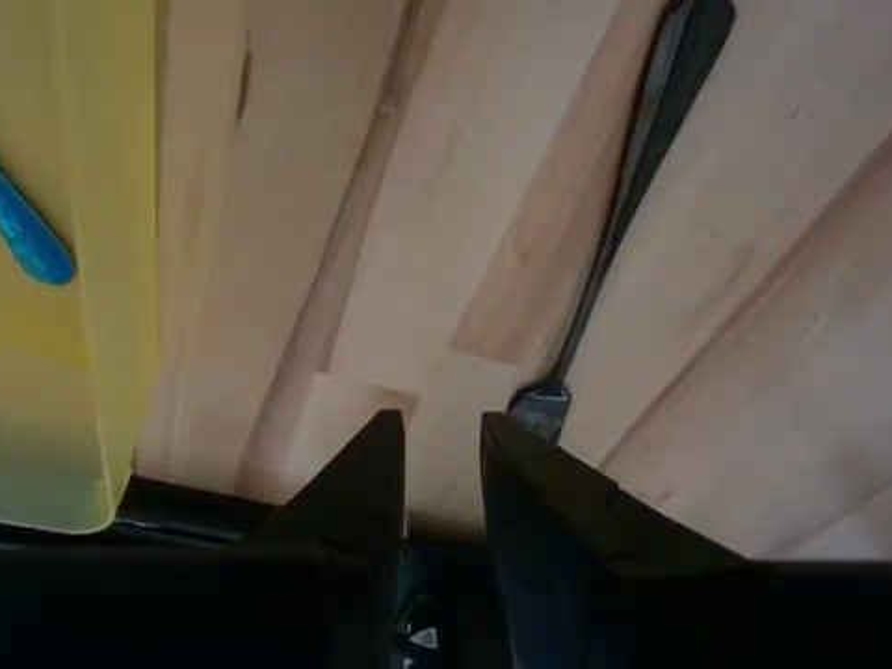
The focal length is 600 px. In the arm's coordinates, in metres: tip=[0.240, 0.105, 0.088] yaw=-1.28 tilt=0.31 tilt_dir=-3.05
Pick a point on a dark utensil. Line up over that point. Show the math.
Dark utensil: at (692, 30)
Where the gripper would land: (454, 199)
Error right in the picture: about 0.061 m
Error up in the picture: about 0.051 m
Picture right, in the arm's axes = (cos(yaw), sin(yaw)) = (cos(-1.28), sin(-1.28)) = (0.287, -0.958)
Picture up, in the arm's axes = (-sin(yaw), cos(yaw)) = (0.958, 0.287)
Move = error right * picture right + error up * picture up = 0.061 * (0.287, -0.958) + 0.051 * (0.958, 0.287) = (0.066, -0.044) m
New position = tip + move = (0.240, 0.105) + (0.066, -0.044) = (0.306, 0.061) m
Distance to move = sqrt(0.066^2 + (-0.044)^2) = 0.079 m
Lined up before the move (within 0.02 m)? 0.079 >= 0.02, so no
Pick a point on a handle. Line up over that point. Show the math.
Handle: at (39, 251)
Where the gripper would land: (454, 199)
Error right in the picture: about -0.141 m
Error up in the picture: about -0.017 m
Picture right, in the arm's axes = (cos(yaw), sin(yaw)) = (cos(-1.28), sin(-1.28)) = (0.287, -0.958)
Picture up, in the arm's axes = (-sin(yaw), cos(yaw)) = (0.958, 0.287)
Move = error right * picture right + error up * picture up = -0.141 * (0.287, -0.958) + (-0.017) * (0.958, 0.287) = (-0.057, 0.130) m
New position = tip + move = (0.240, 0.105) + (-0.057, 0.130) = (0.183, 0.235) m
Distance to move = sqrt((-0.057)^2 + 0.130^2) = 0.142 m
Lined up before the move (within 0.02 m)? 0.142 >= 0.02, so no
